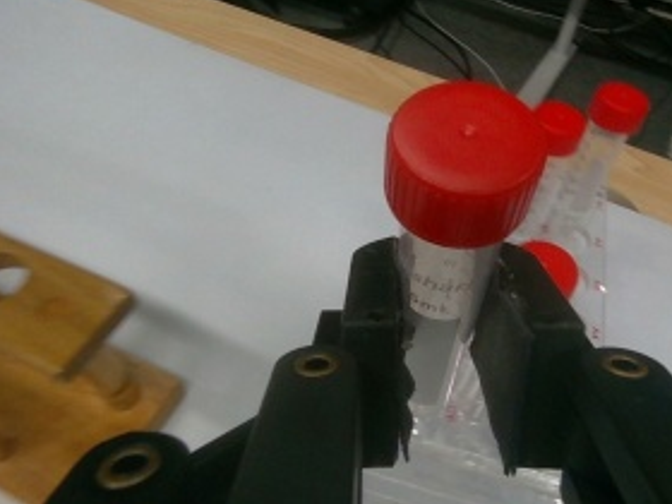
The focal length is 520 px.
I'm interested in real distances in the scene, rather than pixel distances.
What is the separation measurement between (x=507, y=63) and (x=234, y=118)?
140.4 centimetres

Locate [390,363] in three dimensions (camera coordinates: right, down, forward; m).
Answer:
(0.008, 0.016, 0.074)

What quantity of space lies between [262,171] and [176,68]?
138mm

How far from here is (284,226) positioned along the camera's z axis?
320 millimetres

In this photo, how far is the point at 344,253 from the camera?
1.006 feet

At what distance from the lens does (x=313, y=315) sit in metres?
0.281

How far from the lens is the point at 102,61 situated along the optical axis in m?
0.423

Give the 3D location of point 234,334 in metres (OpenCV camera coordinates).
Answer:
(-0.052, 0.043, 0.274)

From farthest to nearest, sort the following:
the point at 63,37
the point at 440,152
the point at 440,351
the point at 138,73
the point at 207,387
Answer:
the point at 63,37 → the point at 138,73 → the point at 207,387 → the point at 440,351 → the point at 440,152

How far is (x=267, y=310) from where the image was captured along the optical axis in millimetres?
283

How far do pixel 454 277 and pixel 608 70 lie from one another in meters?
1.760

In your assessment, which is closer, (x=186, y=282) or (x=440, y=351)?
(x=440, y=351)

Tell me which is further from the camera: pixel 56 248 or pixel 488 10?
pixel 488 10

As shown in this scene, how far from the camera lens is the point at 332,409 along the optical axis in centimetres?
6.3

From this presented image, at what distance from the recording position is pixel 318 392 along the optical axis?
0.066 meters

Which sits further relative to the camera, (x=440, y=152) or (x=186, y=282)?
(x=186, y=282)

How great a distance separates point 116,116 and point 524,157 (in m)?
0.380

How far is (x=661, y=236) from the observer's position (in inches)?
12.40

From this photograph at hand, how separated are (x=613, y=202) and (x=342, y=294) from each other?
21.9 cm

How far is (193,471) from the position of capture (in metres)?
0.062

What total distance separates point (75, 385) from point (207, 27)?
369 mm

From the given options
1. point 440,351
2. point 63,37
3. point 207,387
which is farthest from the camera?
point 63,37

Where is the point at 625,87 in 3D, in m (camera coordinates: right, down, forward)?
(0.115, -0.066, 0.197)
